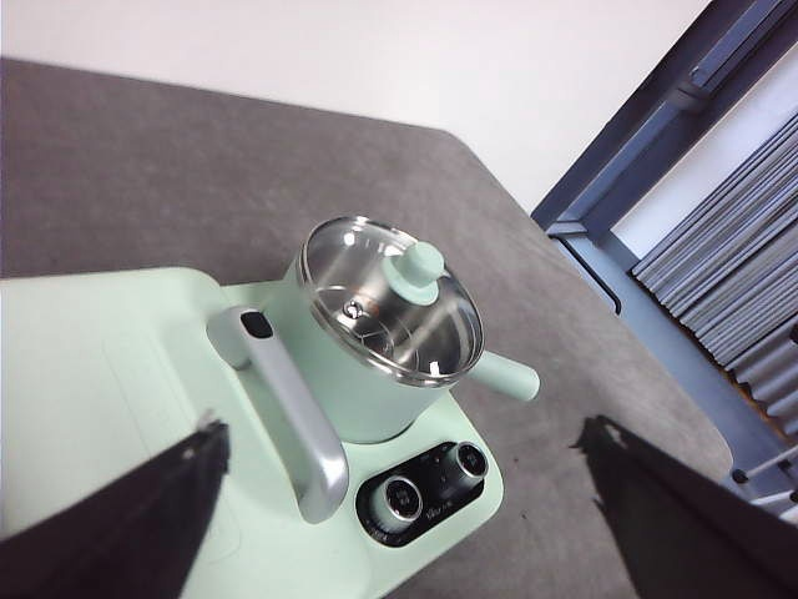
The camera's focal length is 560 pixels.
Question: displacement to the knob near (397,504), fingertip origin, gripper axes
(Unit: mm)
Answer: 9 mm left, 196 mm down and 210 mm forward to reach the knob near (397,504).

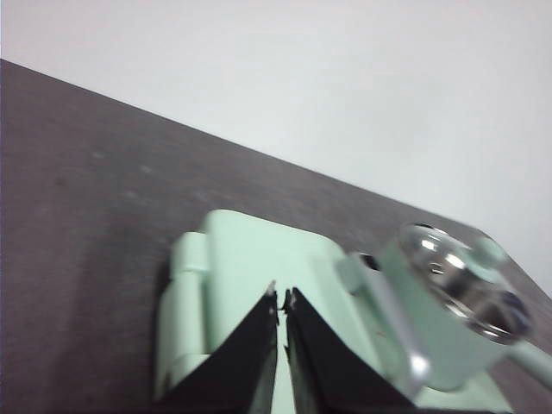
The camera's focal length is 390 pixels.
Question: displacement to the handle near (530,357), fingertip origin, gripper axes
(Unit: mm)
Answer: 253 mm right, 215 mm down and 219 mm forward to reach the handle near (530,357).

